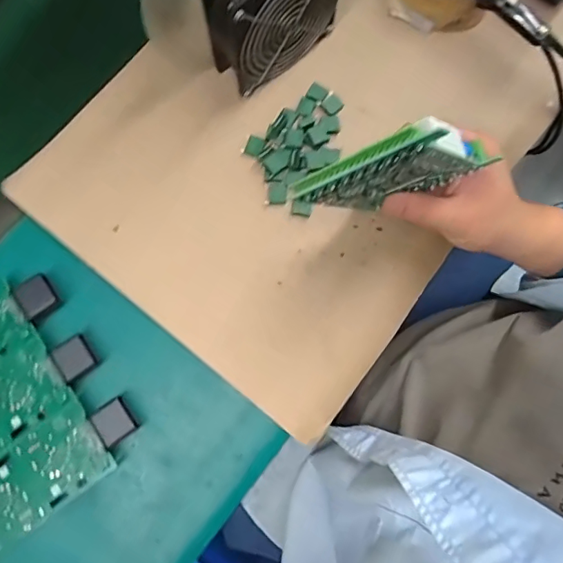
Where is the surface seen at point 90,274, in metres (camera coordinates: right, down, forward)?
(-0.165, -0.006, 0.416)

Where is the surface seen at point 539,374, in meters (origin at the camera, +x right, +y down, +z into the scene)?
(0.158, 0.057, 0.299)

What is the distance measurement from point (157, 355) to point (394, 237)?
0.230m

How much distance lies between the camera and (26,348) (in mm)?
397

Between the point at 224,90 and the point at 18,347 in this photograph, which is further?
the point at 224,90

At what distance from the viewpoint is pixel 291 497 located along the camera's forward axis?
54.6 cm

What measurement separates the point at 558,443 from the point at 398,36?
40.3 centimetres

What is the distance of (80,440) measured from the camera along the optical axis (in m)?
0.387

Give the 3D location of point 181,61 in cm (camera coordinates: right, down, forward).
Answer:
(-8.6, -19.0, 40.6)

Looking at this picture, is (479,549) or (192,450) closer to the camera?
(479,549)

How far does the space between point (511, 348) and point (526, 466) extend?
10.8 centimetres

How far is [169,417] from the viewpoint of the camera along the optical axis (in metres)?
0.406

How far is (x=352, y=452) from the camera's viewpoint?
39.6 cm

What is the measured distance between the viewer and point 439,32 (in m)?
0.462

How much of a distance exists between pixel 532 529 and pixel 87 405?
0.319 m

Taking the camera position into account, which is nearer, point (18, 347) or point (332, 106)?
point (18, 347)

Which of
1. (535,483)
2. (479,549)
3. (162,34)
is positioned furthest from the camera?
(162,34)

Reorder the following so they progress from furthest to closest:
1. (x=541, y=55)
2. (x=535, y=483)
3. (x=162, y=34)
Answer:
(x=541, y=55) > (x=162, y=34) > (x=535, y=483)

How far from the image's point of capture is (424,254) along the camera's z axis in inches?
17.25

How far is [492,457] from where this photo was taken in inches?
11.22

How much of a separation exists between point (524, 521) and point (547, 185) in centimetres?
116.7

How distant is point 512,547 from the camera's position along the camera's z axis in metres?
0.211

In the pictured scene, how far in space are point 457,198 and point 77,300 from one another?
1.050 ft
